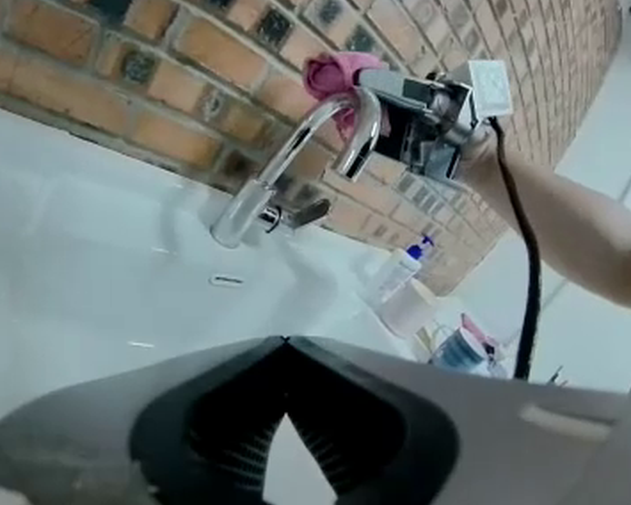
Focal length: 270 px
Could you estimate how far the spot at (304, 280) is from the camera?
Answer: 18.2 inches
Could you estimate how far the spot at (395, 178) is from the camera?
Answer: 21.7 inches
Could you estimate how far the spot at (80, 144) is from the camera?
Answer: 9.0 inches
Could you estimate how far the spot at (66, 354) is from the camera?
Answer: 8.4 inches
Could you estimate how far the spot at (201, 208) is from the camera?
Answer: 13.8 inches
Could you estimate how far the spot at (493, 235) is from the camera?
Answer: 45.4 inches
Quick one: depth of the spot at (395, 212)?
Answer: 25.0 inches
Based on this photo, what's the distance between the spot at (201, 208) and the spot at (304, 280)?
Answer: 8.2 inches
